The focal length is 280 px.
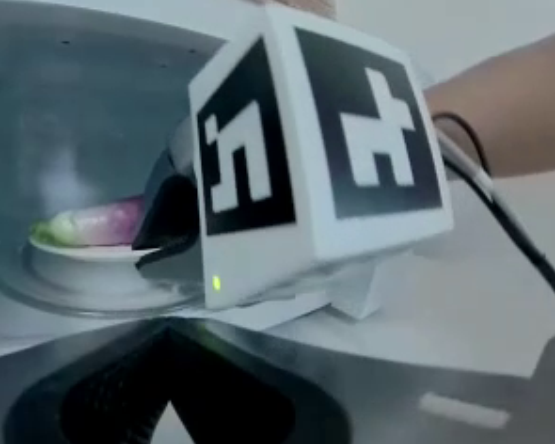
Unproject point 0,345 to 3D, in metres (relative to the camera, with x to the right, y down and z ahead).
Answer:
(-0.137, 0.074, 0.099)

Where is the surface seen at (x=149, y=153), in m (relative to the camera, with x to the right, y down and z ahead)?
(-0.179, -0.098, 0.369)

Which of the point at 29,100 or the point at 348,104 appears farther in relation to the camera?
the point at 29,100

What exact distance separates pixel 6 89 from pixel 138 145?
0.633 ft

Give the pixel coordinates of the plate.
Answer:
[66, 253]

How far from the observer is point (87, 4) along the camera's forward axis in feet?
0.277

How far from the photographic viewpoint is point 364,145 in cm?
7.4

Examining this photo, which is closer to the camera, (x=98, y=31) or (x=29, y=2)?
(x=29, y=2)

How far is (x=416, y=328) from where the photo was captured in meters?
0.299

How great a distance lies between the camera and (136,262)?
7.58 inches

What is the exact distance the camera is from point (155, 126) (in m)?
0.362

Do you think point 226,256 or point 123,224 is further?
point 123,224

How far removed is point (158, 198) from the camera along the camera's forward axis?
0.585 feet

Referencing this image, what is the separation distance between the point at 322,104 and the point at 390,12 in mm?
723

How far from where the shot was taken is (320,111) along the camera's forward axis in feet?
0.222

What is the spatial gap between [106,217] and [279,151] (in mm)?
196

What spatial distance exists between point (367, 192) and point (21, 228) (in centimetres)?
36.2

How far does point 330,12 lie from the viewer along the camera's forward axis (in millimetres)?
636
